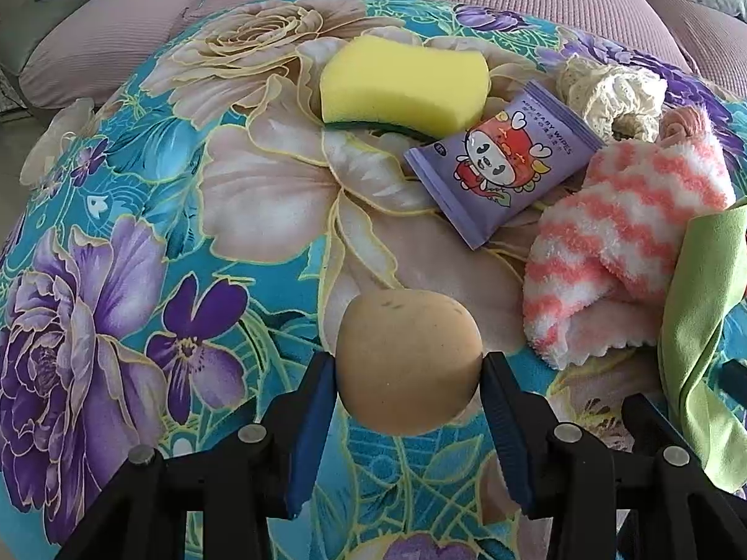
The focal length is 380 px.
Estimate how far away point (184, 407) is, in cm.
14.7
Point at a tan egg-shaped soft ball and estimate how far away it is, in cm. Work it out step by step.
Position in the image: (408, 357)
Edges: (408, 289), (408, 435)
Apparent size = 435 − 289 = 146 px
True size ≈ 4.6 cm
Depth = focal length × true size / apparent size = 380 × 4.6 / 146 = 12.0 cm
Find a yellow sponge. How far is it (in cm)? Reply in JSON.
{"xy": [377, 82], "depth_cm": 19.9}
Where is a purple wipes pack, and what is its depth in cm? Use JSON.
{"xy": [487, 172], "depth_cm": 18.3}
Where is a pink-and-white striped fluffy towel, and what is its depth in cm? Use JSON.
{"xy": [604, 250], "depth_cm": 13.8}
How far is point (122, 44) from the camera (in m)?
0.477
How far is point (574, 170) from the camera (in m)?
0.187
